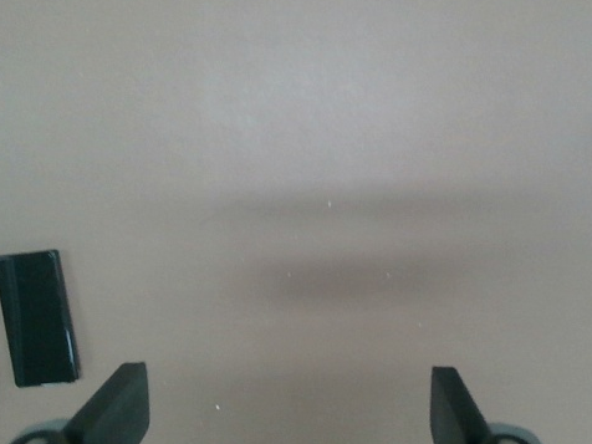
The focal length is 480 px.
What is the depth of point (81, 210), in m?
0.544
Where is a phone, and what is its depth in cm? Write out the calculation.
Position in the image: (31, 287)
Edges: (25, 254), (49, 383)
Apparent size = sqrt((49 - 25)^2 + (383 - 254)^2) = 131 px
True size: about 15.6 cm
Depth = focal length * true size / apparent size = 480 * 15.6 / 131 = 57.2 cm
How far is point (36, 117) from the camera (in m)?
0.532
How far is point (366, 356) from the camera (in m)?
0.563
